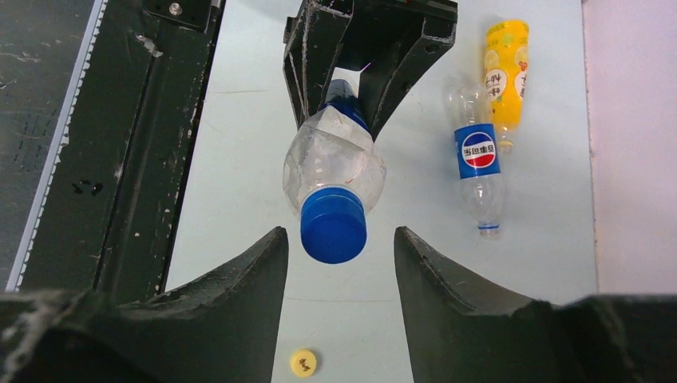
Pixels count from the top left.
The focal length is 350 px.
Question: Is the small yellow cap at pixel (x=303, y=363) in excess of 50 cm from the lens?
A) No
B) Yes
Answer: A

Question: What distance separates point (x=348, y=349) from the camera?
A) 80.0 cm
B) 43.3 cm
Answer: B

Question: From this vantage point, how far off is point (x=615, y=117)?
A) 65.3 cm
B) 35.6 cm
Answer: A

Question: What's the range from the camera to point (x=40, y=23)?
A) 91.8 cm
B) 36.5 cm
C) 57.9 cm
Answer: B

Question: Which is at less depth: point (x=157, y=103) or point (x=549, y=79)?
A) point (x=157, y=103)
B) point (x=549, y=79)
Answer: A

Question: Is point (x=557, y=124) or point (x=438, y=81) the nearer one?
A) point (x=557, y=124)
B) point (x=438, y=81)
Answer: B

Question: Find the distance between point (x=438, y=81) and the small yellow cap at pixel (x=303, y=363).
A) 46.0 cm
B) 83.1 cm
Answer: A

